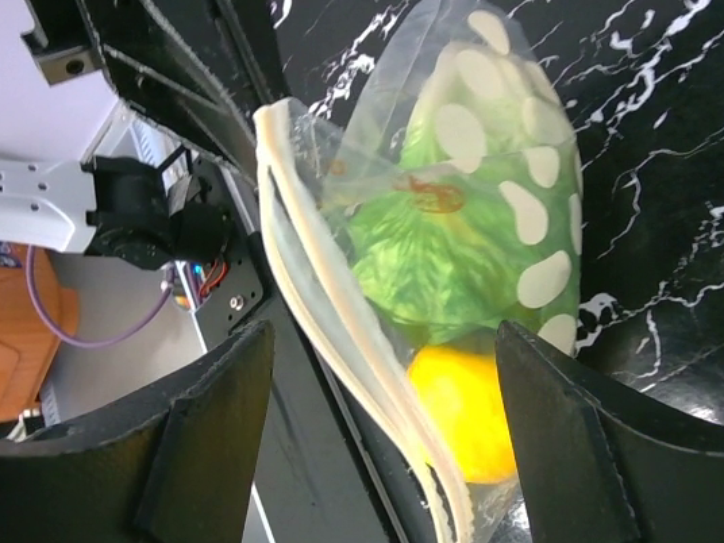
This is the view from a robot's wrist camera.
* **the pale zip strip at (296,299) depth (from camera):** 6.2 inches.
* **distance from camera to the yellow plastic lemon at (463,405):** 9.8 inches.
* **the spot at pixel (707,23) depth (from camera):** 12.0 inches.
